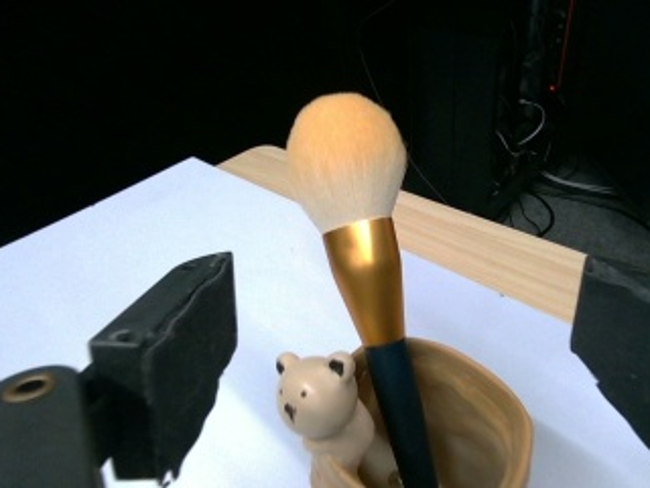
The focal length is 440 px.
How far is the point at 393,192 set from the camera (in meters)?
0.167

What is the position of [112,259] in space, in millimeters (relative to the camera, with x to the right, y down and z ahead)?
(-183, 13, 397)

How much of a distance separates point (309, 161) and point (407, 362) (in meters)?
0.083

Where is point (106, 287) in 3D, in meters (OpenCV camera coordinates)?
(-0.174, 0.035, 0.367)

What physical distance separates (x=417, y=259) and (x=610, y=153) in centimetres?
127.9

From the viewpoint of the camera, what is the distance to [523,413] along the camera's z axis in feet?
0.480

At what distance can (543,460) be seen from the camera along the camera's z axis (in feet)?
0.667

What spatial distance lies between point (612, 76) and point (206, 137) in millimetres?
1137

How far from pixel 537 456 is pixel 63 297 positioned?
35.2cm

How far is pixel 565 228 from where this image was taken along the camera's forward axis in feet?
4.557

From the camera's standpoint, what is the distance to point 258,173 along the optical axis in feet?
1.724

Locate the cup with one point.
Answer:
(476, 428)

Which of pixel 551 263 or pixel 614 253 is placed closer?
pixel 551 263

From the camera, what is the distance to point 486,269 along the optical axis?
0.342 m

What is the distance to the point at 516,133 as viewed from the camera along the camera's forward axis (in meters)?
1.399

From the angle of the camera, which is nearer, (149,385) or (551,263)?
(149,385)

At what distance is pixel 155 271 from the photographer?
373 mm

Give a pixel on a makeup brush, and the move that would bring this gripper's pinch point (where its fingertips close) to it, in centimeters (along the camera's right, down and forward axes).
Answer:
[366, 275], offset (-0.3, 0.5, 5.0)

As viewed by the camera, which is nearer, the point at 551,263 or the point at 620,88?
the point at 551,263
